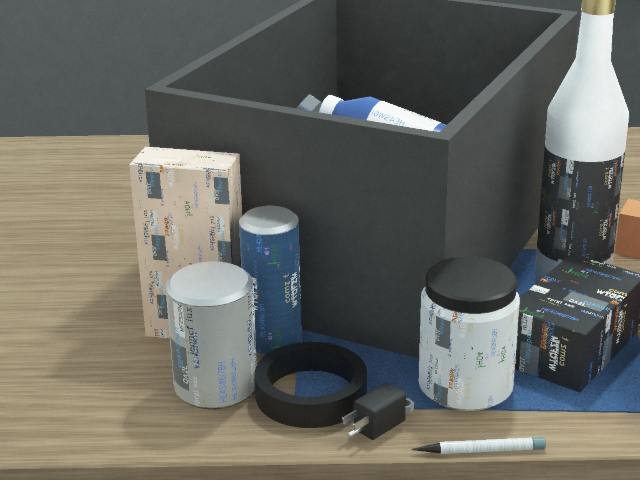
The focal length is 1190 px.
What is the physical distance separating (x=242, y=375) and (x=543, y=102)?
17.86 inches

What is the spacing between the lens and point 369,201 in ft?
3.438

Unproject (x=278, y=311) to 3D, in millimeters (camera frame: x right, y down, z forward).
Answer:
(-37, 64, 1075)

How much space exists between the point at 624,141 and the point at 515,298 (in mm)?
227

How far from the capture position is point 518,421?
3.316ft

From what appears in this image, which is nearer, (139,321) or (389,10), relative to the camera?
(139,321)

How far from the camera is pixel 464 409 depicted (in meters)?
1.016

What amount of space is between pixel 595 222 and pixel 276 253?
320 mm

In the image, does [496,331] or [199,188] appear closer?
[496,331]

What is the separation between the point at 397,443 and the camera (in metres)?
0.986

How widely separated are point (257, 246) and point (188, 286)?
78 millimetres

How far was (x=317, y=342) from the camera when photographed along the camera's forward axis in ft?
3.538

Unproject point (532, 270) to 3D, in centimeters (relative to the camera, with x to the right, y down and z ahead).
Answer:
(22.1, 3.2, 124.2)

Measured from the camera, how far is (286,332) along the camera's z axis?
108.9cm

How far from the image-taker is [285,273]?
1061mm

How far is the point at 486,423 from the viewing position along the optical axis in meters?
1.009

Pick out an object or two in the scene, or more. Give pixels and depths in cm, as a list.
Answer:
- jar [468,333]: 98.0 cm
- box [182,219]: 107.1 cm

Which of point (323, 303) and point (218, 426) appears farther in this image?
point (323, 303)
